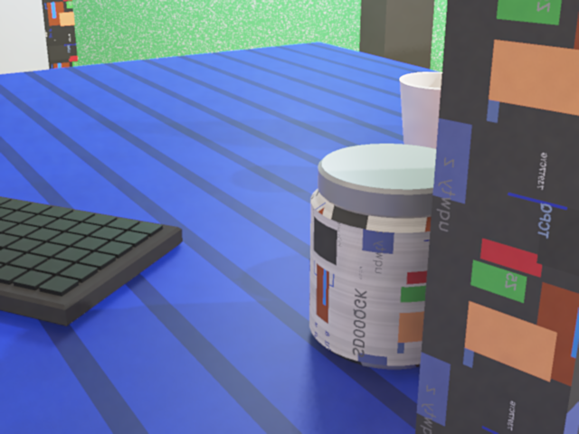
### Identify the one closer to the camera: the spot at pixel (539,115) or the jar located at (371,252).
the spot at pixel (539,115)

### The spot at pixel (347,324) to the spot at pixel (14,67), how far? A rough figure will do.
85 inches

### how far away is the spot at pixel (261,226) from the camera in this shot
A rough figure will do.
23 inches

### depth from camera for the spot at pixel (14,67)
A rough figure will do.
92 inches

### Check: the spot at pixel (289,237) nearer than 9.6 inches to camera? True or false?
false

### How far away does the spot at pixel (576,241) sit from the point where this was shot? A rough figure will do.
10 inches

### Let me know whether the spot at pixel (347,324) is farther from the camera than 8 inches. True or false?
true

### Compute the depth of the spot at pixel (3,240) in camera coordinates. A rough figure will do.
21 inches

